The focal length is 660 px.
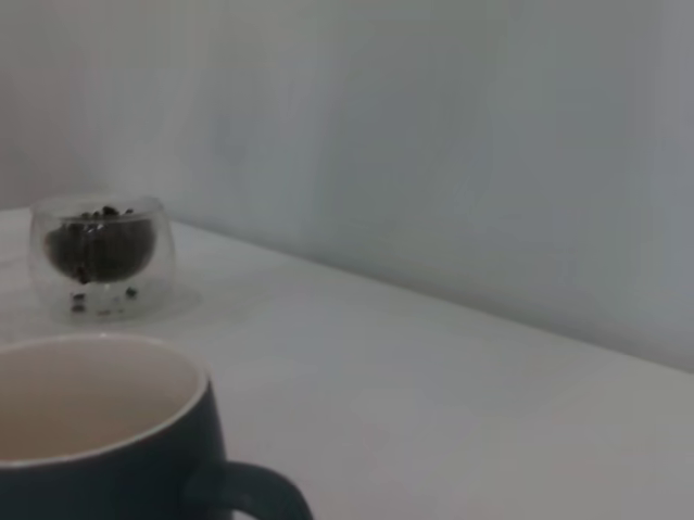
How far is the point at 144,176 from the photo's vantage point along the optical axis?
77.6cm

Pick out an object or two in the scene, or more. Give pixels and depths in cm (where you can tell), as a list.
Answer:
- glass [103, 258]
- cup [110, 434]: 21.9 cm

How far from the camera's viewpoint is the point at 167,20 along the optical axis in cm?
67.7

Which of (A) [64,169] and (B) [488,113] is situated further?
(A) [64,169]

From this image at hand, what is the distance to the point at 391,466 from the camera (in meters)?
0.302

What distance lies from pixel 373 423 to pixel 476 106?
10.30 inches

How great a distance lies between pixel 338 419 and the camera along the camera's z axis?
1.118 feet

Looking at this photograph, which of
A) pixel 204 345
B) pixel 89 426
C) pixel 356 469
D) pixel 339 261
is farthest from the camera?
pixel 339 261

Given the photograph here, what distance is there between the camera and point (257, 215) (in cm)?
66.7

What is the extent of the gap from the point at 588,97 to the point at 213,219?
41.7cm

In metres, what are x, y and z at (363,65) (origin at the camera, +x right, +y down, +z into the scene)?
(0.013, -0.159, 0.540)

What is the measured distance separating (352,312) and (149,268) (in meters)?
0.150

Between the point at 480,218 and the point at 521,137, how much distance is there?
69 mm

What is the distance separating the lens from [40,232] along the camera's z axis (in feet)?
1.480

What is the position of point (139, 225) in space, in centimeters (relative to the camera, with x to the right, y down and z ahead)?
(-14.2, -2.4, 45.6)

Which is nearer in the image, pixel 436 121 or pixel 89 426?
pixel 89 426

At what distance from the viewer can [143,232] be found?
0.461 metres

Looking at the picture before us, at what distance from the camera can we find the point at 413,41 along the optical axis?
0.507m
